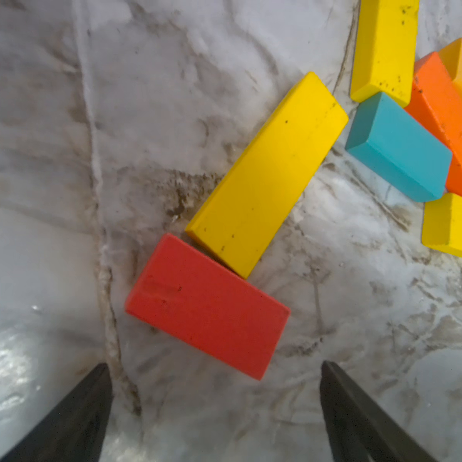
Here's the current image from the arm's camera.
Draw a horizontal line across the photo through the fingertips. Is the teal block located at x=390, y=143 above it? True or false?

True.

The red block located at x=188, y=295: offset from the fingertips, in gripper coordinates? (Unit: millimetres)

Shift 11 mm left, 25 mm up and 12 mm forward.

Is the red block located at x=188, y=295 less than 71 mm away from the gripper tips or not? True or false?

true

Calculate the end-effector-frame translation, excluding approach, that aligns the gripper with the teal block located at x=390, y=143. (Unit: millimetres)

You'd go 89 mm right and 65 mm up.

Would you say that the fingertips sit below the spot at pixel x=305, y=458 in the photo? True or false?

False.

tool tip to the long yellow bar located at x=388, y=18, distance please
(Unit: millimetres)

186 mm away.

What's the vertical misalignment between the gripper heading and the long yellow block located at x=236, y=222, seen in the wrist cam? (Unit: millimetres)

I'd say 44 mm up.

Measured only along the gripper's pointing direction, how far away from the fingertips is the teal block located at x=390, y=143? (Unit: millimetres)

77 mm or so.

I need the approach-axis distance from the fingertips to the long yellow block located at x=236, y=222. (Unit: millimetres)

Looks like 31 mm.

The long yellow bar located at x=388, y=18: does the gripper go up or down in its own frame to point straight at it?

Go up.

